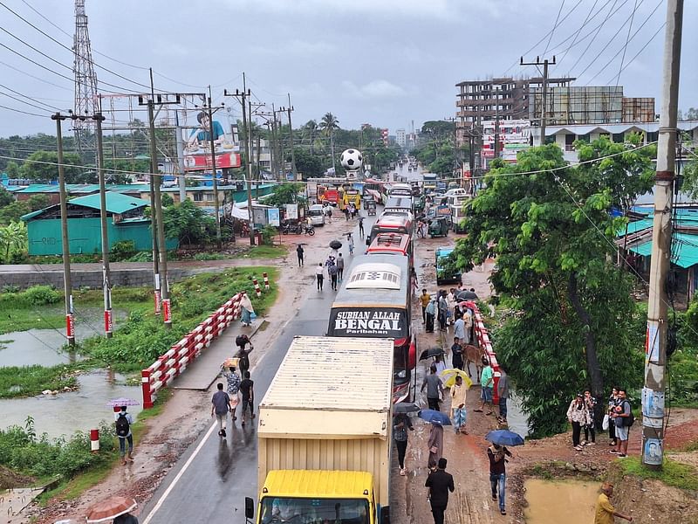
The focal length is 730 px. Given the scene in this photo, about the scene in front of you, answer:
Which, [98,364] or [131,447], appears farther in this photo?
[98,364]

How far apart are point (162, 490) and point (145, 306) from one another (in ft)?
76.8

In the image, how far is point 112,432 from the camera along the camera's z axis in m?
17.0

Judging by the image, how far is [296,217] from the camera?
57156 mm

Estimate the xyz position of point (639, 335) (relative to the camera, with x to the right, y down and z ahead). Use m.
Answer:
(8.55, 2.17, 21.58)

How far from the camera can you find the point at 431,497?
11758 millimetres

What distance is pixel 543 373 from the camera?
20328mm

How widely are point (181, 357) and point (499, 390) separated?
9645 mm

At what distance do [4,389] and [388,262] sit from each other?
12.1 metres

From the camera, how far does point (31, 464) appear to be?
1555 cm

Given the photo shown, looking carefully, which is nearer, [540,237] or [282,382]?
[282,382]

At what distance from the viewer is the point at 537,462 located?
15.0 meters

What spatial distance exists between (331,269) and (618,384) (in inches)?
709

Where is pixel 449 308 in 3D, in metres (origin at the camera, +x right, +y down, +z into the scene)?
(3.83, 1.77, 27.88)

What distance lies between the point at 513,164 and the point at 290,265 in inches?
904

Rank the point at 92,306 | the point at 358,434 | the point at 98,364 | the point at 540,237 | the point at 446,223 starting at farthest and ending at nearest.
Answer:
1. the point at 446,223
2. the point at 92,306
3. the point at 98,364
4. the point at 540,237
5. the point at 358,434

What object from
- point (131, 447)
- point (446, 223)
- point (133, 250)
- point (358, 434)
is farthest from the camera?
point (446, 223)

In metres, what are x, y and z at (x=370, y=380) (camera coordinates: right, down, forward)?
(0.35, 1.93, 11.96)

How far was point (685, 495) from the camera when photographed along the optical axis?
1204 centimetres

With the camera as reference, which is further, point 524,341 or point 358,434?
point 524,341

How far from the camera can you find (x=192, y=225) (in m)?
45.9

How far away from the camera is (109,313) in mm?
28156

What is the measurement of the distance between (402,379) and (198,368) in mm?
7643
